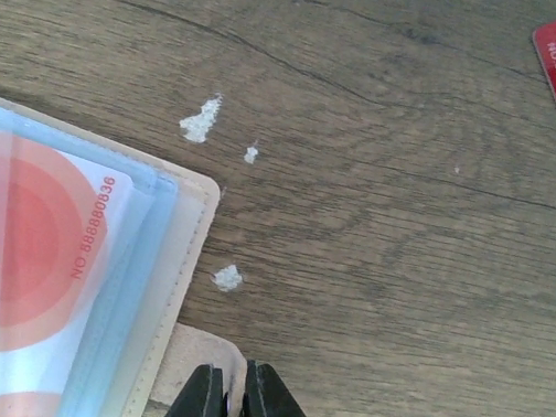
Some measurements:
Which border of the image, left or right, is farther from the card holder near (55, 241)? right
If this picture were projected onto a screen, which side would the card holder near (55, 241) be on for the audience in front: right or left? left
